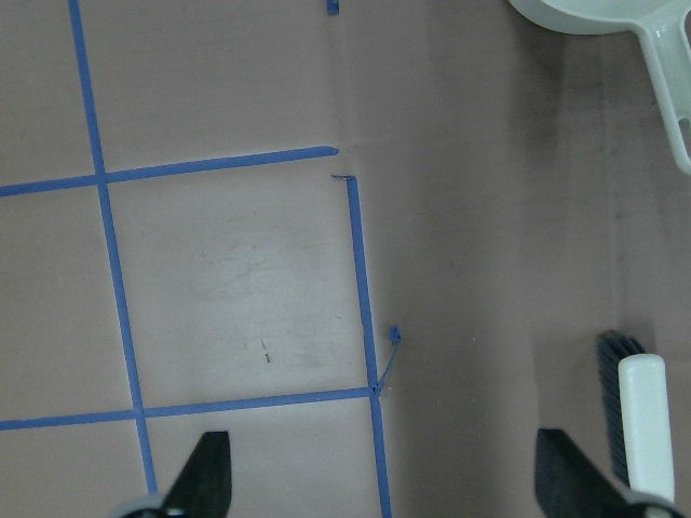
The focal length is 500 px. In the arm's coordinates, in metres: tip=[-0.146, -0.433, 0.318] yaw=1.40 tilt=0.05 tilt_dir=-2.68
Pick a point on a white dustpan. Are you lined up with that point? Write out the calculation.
White dustpan: at (655, 21)
Going straight down, the gripper lands at: (374, 295)
Error right in the picture ≈ 0.235 m
Error up in the picture ≈ 0.232 m
Picture right, in the arm's axes = (cos(yaw), sin(yaw)) = (cos(1.40), sin(1.40)) = (0.170, 0.985)
Picture up, in the arm's axes = (-sin(yaw), cos(yaw)) = (-0.985, 0.170)
Move = error right × picture right + error up × picture up = 0.235 × (0.170, 0.985) + 0.232 × (-0.985, 0.170) = (-0.189, 0.271) m
New position = tip + move = (-0.146, -0.433) + (-0.189, 0.271) = (-0.335, -0.162) m
Distance to move = √((-0.189)² + 0.271²) = 0.330 m
Lined up (within 0.02 m)? 0.330 ≥ 0.02, so no
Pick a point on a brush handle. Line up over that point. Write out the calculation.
Brush handle: at (641, 371)
Going straight down, the gripper lands at: (374, 295)
Error right in the picture ≈ 0.228 m
Error up in the picture ≈ -0.061 m
Picture right, in the arm's axes = (cos(yaw), sin(yaw)) = (cos(1.40), sin(1.40)) = (0.170, 0.985)
Picture up, in the arm's axes = (-sin(yaw), cos(yaw)) = (-0.985, 0.170)
Move = error right × picture right + error up × picture up = 0.228 × (0.170, 0.985) + (-0.061) × (-0.985, 0.170) = (0.099, 0.214) m
New position = tip + move = (-0.146, -0.433) + (0.099, 0.214) = (-0.047, -0.219) m
Distance to move = √(0.099² + 0.214²) = 0.236 m
Lined up before moving (within 0.02 m)? 0.236 ≥ 0.02, so no
